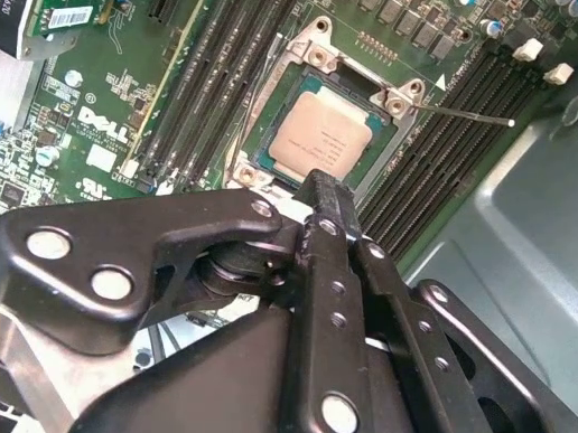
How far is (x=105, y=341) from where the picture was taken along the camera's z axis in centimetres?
6.5

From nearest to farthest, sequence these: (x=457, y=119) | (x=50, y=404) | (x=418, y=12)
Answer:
(x=50, y=404), (x=418, y=12), (x=457, y=119)

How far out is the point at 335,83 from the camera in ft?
0.726

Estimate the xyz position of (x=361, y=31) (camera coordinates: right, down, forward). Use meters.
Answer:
(0.035, -0.089, 0.214)

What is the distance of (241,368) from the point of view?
6.9cm

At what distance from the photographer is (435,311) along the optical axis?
0.363 ft

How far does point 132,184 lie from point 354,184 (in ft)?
0.407

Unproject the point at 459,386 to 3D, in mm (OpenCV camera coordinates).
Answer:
(31, 31, 80)

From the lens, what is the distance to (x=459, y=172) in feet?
0.796

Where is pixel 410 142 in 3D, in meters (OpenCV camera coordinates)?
(0.066, -0.040, 0.240)

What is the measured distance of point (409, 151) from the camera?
0.241 metres

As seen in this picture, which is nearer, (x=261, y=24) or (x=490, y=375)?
(x=490, y=375)

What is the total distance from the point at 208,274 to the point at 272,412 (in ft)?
0.159

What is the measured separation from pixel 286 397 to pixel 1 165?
243 mm

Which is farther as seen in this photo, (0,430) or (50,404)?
(0,430)

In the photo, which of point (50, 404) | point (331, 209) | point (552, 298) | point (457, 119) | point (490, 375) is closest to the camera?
point (50, 404)

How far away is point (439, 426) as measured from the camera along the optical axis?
0.069 metres

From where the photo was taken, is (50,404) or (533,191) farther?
(533,191)

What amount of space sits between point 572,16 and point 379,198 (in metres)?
0.127

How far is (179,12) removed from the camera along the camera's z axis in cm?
20.9

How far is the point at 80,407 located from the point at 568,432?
9.0 cm

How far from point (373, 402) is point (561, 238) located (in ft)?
0.505

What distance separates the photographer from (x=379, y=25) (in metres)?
0.213
